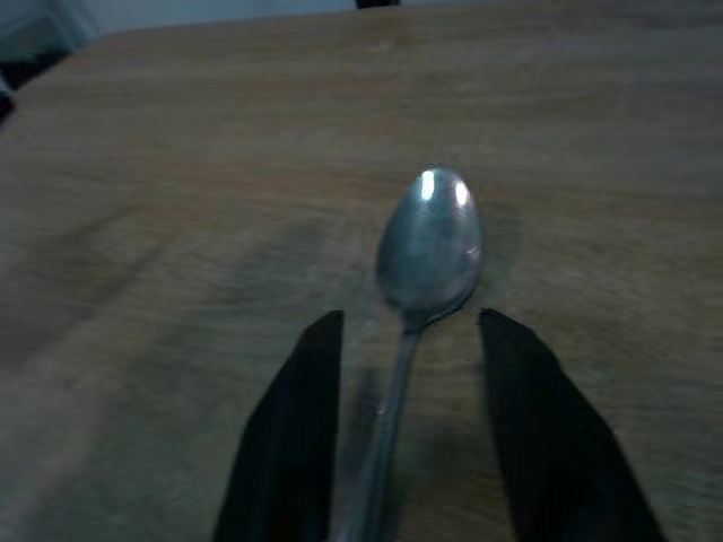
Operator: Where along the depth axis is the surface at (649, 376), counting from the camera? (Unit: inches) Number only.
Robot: 5.4
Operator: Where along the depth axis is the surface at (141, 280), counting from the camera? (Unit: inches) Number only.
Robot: 8.7
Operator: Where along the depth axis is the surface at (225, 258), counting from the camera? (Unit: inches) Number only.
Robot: 8.6
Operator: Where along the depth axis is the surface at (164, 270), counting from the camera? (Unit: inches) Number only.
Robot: 8.7
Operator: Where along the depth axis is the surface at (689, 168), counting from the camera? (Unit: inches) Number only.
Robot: 7.9
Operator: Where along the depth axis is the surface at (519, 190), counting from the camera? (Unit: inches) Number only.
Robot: 8.3
